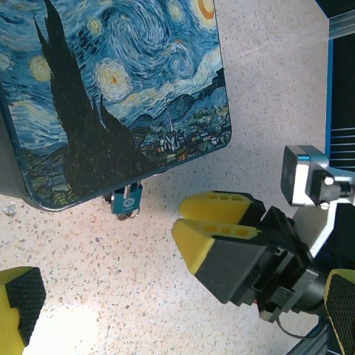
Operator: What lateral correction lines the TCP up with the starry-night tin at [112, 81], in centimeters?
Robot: left by 4.1
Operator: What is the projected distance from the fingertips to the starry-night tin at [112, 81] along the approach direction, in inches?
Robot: 4.0
